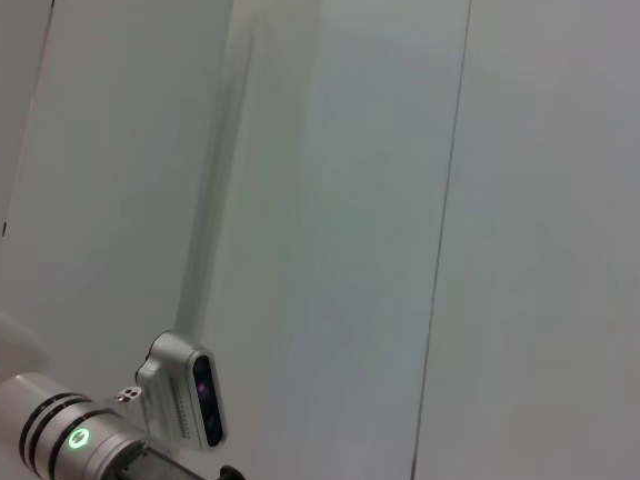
Which is at a greater distance from the camera, the spot at 316,55 or the spot at 209,10?
the spot at 209,10
Find the depth of the spot at 461,101.
approximately 30.3 inches
Let me know the depth of the spot at 287,80.
approximately 47.6 inches
what's the real distance the spot at 276,100 to the spot at 287,80
approximately 1.8 inches
Please give distance of the spot at 461,101 from the spot at 209,10.
approximately 33.5 inches
